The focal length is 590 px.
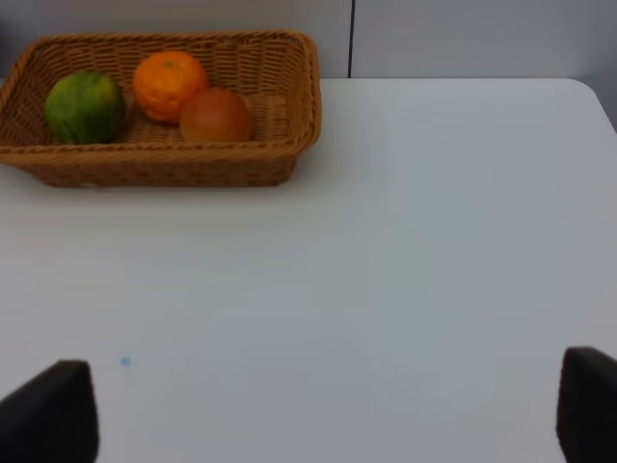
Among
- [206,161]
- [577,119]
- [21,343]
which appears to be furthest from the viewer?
[577,119]

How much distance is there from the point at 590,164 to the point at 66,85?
483 mm

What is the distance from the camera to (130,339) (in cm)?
42.9

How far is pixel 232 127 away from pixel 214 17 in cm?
15.5

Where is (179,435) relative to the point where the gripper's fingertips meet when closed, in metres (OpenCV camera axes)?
(-0.087, 0.100, 0.261)

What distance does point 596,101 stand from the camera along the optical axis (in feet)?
2.059

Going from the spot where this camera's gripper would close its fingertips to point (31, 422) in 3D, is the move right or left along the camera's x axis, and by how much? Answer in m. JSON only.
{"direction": "left", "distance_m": 0.048}

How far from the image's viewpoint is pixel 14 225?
505 millimetres

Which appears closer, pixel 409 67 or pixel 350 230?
pixel 350 230

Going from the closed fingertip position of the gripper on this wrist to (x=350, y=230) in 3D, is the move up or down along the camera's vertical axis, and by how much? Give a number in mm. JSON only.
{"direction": "up", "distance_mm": 32}

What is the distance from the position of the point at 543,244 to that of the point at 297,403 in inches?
9.68

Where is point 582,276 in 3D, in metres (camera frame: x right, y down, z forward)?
(0.214, 0.034, 0.466)

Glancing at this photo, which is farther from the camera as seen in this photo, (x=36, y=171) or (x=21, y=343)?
(x=36, y=171)

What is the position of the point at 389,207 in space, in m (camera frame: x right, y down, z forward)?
(0.070, -0.022, 0.519)

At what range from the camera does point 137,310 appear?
1.465ft

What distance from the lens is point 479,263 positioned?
18.71 inches

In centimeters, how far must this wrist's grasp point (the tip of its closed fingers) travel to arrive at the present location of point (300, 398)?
28.9

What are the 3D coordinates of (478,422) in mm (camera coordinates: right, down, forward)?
(109, 124, 385)

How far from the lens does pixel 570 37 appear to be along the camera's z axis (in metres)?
0.619

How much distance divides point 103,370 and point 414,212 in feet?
0.920

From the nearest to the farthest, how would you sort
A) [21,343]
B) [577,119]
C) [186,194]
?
[21,343]
[186,194]
[577,119]

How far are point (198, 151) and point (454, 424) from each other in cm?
27.9

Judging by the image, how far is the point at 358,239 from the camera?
1.619 ft

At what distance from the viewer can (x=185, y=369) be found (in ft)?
1.351

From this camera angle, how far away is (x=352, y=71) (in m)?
0.651

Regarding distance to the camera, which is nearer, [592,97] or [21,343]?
[21,343]

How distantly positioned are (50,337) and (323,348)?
0.650 feet
